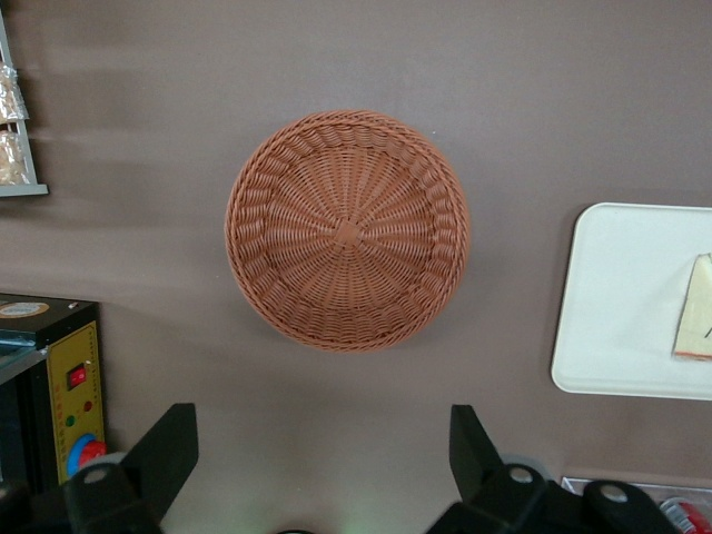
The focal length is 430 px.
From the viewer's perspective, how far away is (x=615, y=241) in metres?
0.559

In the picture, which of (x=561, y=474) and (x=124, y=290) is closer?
(x=124, y=290)

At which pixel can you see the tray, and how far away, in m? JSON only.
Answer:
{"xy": [623, 302], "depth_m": 0.578}

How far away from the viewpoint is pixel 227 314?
604mm

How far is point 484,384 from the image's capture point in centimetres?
61.6

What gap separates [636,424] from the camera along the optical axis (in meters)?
0.622

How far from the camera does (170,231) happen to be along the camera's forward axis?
579 millimetres

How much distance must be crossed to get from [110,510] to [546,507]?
9.5 centimetres

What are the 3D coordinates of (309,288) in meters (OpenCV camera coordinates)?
(-0.066, 0.021, 0.576)

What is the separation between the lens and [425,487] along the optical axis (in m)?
0.660

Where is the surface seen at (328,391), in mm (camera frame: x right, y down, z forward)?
(-44, 172, 627)

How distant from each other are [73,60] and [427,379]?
0.621 meters

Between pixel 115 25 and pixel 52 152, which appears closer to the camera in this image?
pixel 115 25

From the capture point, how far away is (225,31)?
51.8 centimetres

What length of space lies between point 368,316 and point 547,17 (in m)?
0.420

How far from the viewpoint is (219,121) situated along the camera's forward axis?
54.3cm

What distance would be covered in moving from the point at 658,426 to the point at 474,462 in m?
0.671
